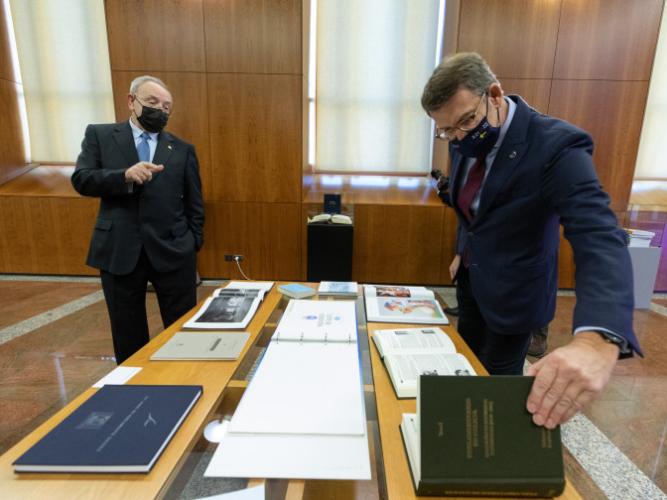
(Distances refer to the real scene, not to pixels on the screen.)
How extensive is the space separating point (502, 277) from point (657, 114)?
16.4ft

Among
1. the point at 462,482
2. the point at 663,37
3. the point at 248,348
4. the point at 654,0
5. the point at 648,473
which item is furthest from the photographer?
the point at 663,37

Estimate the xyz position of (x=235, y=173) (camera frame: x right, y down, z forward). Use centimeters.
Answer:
(-101, -80, 381)

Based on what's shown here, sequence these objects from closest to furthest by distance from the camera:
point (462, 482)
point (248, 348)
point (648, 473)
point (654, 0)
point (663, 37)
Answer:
point (462, 482) < point (248, 348) < point (648, 473) < point (654, 0) < point (663, 37)

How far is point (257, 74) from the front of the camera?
3618 mm

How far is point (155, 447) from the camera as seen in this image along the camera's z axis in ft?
2.21

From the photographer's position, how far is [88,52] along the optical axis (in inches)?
175

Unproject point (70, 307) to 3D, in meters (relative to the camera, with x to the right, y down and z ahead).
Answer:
(-2.30, 0.50, 3.28)

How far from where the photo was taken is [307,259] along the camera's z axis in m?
3.79

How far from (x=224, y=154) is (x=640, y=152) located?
5.01 m

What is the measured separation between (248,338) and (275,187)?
2.80m

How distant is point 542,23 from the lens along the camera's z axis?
11.5 ft

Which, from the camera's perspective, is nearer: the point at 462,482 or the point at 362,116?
the point at 462,482

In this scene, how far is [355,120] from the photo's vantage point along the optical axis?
446 centimetres

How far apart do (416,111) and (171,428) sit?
4.39 metres

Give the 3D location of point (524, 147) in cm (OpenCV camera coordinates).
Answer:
(54, -29, 101)

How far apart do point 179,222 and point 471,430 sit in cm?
167

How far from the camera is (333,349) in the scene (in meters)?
1.08

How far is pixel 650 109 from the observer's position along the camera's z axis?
4328 mm

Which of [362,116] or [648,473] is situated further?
[362,116]

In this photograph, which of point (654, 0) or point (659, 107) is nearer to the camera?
point (654, 0)

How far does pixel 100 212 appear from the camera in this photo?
5.82 ft

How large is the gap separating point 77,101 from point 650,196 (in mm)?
7049
